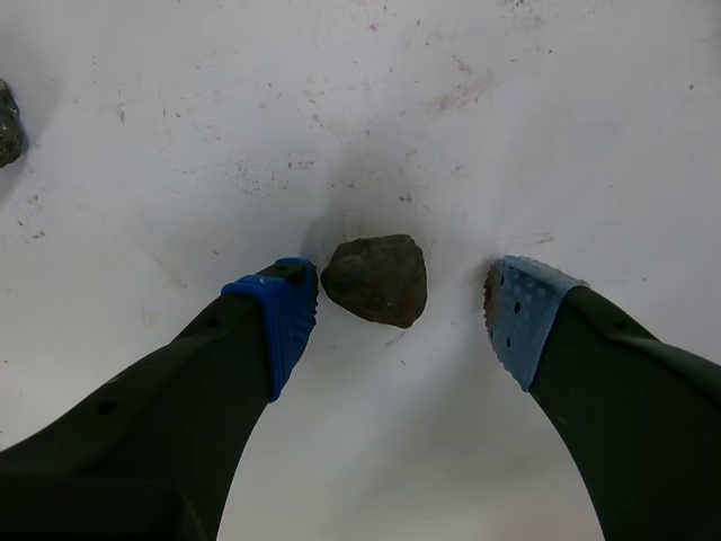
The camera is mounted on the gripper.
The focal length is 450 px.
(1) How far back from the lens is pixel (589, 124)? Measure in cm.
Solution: 10.0
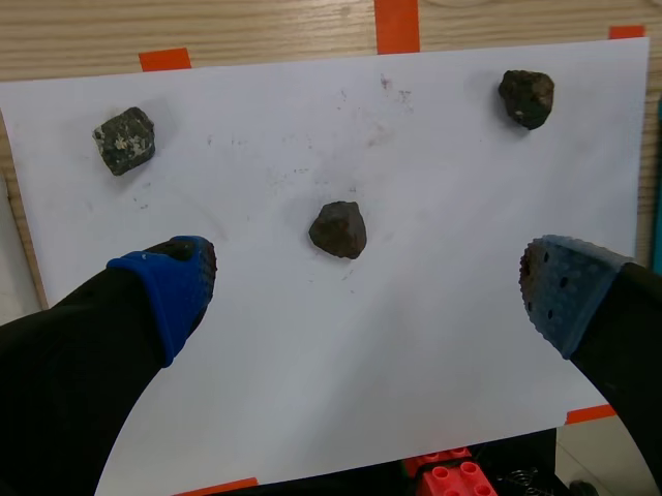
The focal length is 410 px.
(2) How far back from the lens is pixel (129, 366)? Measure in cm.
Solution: 8.2
